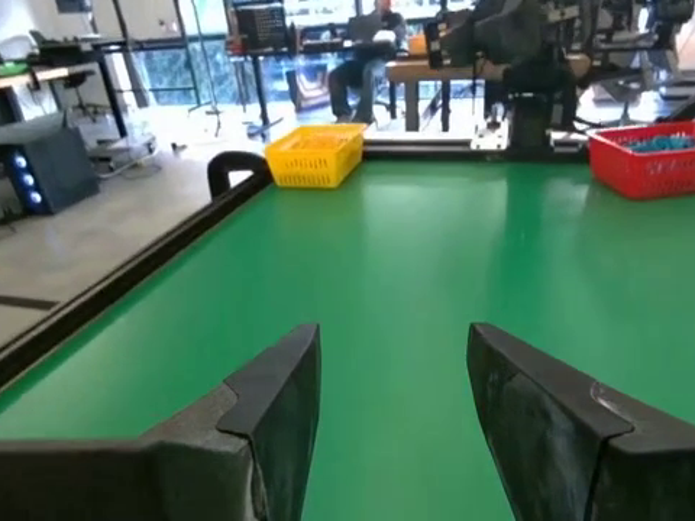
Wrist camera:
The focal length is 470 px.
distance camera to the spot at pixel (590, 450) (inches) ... 2.4
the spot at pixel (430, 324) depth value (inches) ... 14.0
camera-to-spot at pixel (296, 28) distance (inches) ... 146.8
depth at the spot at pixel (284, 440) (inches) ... 2.8
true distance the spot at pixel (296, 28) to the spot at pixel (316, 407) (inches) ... 161.6
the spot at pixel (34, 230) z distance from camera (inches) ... 110.0
